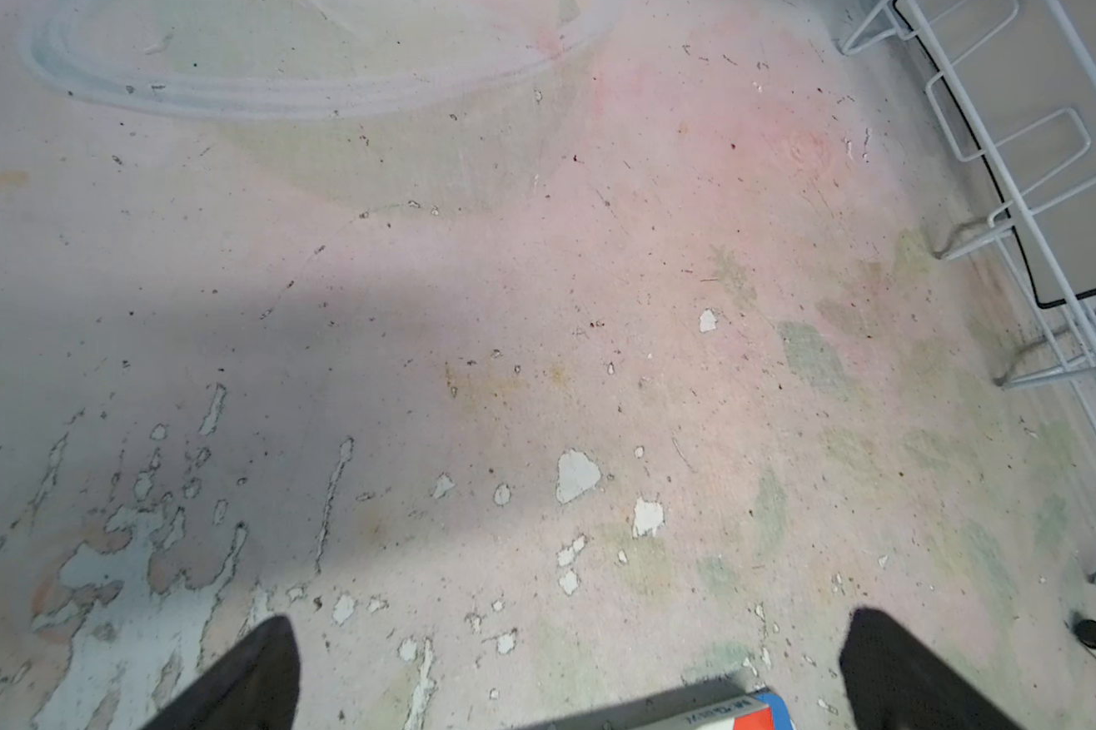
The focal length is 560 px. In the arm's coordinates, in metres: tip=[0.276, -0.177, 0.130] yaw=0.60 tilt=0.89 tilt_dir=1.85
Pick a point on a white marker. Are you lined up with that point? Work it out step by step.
White marker: pixel (1093, 633)
Where the gripper would land if it went straight down: (436, 590)
Gap right in the image ≈ 0.348 m
Gap up in the image ≈ -0.028 m
Image right, in the arm's axes = (cos(yaw), sin(yaw)) = (cos(0.60), sin(0.60)) = (0.825, 0.565)
Image up, in the arm's axes = (-sin(yaw), cos(yaw)) = (-0.565, 0.825)
Move = gap right × image right + gap up × image up = 0.348 × (0.825, 0.565) + (-0.028) × (-0.565, 0.825) = (0.303, 0.174) m
Target = tip + move = (0.276, -0.177) + (0.303, 0.174) = (0.579, -0.003) m
Distance to move = √(0.303² + 0.174²) = 0.349 m
Lined up (within 0.02 m)? 0.349 ≥ 0.02, so no
